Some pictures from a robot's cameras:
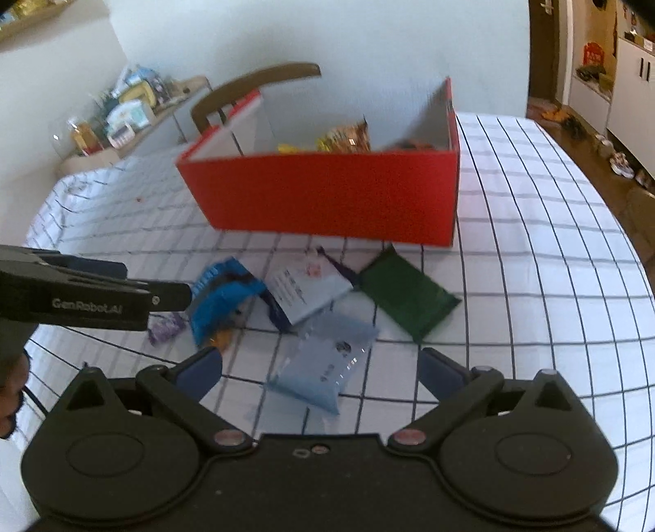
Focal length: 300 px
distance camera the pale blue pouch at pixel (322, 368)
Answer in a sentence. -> Along the camera's viewing axis, the pale blue pouch at pixel (322, 368) is 211 millimeters out.
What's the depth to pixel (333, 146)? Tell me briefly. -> The depth of pixel (333, 146) is 316 millimeters.
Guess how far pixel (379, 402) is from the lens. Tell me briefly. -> Pixel (379, 402) has a depth from the camera of 206 millimeters.
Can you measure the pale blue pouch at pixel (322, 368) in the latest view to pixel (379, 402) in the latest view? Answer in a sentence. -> A string stretched from the pale blue pouch at pixel (322, 368) in the latest view to pixel (379, 402) in the latest view would measure 49 millimeters.
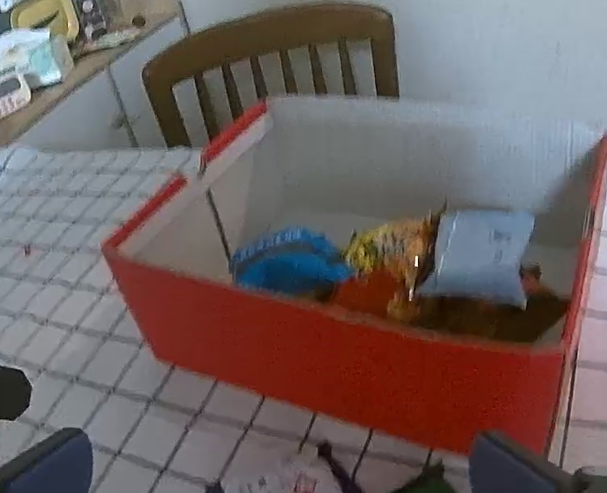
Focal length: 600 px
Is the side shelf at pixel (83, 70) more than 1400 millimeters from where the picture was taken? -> No
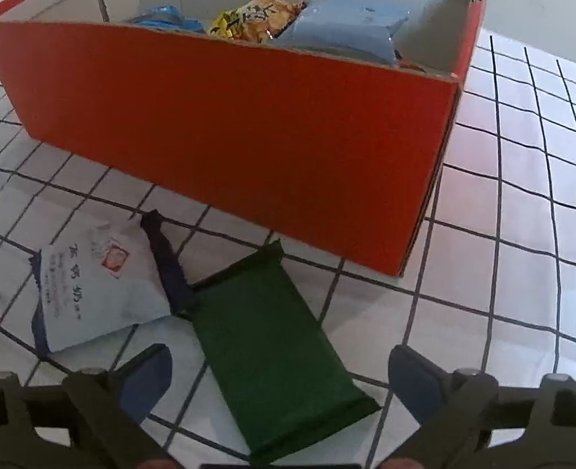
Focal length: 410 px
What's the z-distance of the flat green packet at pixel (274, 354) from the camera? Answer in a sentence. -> Relative to the camera, the flat green packet at pixel (274, 354) sits at a depth of 160 millimeters.
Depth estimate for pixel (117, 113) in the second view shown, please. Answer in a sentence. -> Judging by eye, pixel (117, 113) in the second view shown is 1079 millimeters from the camera.
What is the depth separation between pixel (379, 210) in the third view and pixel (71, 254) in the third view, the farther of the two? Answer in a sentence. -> Pixel (71, 254) in the third view sits deeper in the scene than pixel (379, 210) in the third view, by 26 millimeters.
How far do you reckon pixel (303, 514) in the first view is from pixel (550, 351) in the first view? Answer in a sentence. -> The real-world distance between pixel (303, 514) in the first view and pixel (550, 351) in the first view is approximately 244 millimeters.
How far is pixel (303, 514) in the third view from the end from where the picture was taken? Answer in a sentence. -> Judging by eye, pixel (303, 514) in the third view from the end is 38 millimeters from the camera.
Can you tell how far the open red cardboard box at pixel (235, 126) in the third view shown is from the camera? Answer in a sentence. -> The open red cardboard box at pixel (235, 126) in the third view shown has a depth from the camera of 153 millimeters.
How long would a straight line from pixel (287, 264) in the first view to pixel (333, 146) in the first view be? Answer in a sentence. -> The distance of pixel (287, 264) in the first view from pixel (333, 146) in the first view is about 141 millimeters.
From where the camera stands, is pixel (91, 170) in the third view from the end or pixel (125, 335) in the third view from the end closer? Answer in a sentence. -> Looking at pixel (91, 170) in the third view from the end and pixel (125, 335) in the third view from the end, the camera sits closer to pixel (125, 335) in the third view from the end.
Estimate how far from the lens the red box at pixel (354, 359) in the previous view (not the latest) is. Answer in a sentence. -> The camera is separated from the red box at pixel (354, 359) in the previous view (not the latest) by 302 millimeters.
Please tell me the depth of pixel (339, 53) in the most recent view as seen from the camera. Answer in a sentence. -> The distance between the lens and pixel (339, 53) in the most recent view is 178 millimeters.
